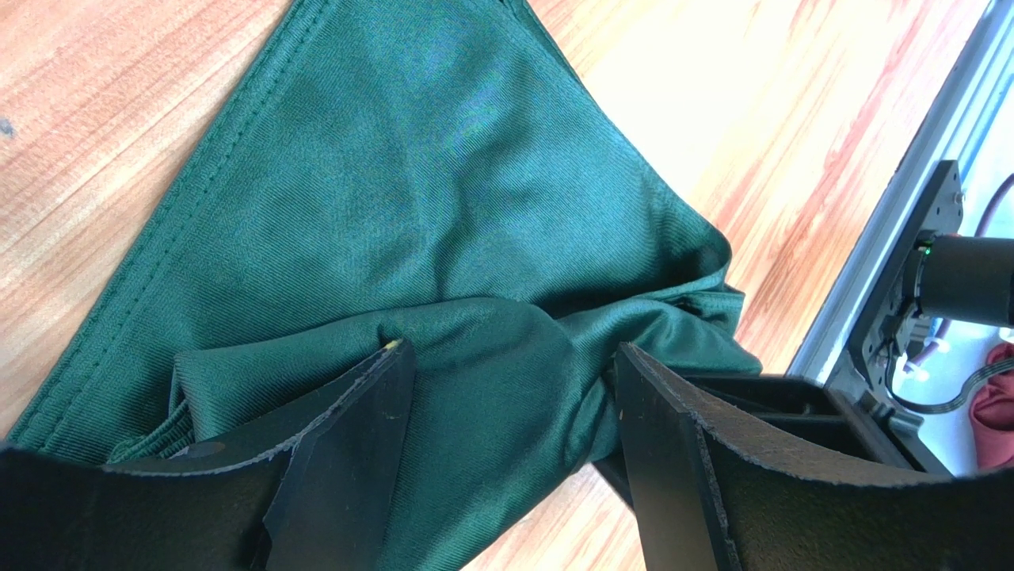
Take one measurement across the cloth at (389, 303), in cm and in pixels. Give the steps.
Actual size ≈ 16.0 cm
Endpoints: (185, 166), (611, 451)
Size in the image = √((611 - 185)² + (451 - 166)²) = 513 px
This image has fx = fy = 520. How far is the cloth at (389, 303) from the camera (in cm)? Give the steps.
Distance = focal length · actual size / size in the image = 520 · 16.0 / 513 = 16.2 cm
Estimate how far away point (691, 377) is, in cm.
19.4
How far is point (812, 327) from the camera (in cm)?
33.2
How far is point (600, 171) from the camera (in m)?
0.194
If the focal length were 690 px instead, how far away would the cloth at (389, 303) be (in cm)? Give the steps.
Distance = focal length · actual size / size in the image = 690 · 16.0 / 513 = 21.5 cm
